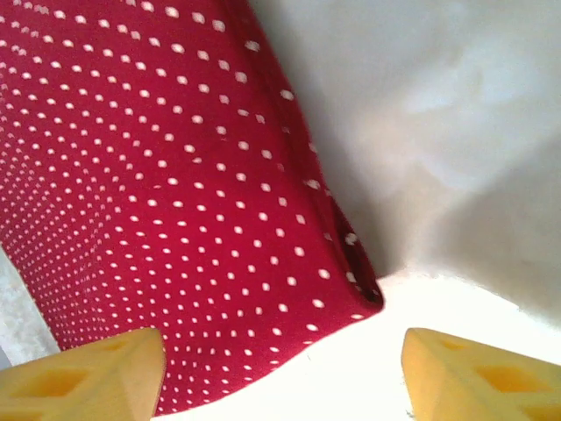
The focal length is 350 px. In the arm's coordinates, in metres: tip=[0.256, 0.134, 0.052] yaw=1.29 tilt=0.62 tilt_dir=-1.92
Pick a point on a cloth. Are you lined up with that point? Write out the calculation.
Cloth: pixel (168, 205)
Spot straight below the gripper: (338, 286)
Offset right in the image ~ -0.089 m
Offset up in the image ~ 0.009 m
Image right, in the arm's axes = (cos(yaw), sin(yaw)) = (cos(1.29), sin(1.29)) = (0.277, 0.961)
Image up, in the arm's axes = (-sin(yaw), cos(yaw)) = (-0.961, 0.277)
Move = offset right * image right + offset up * image up = -0.089 * (0.277, 0.961) + 0.009 * (-0.961, 0.277) = (-0.033, -0.083) m
Target = tip + move = (0.256, 0.134) + (-0.033, -0.083) = (0.223, 0.051) m
Distance to move = sqrt((-0.033)**2 + (-0.083)**2) = 0.089 m
Lined up (within 0.02 m)? 0.089 >= 0.02, so no
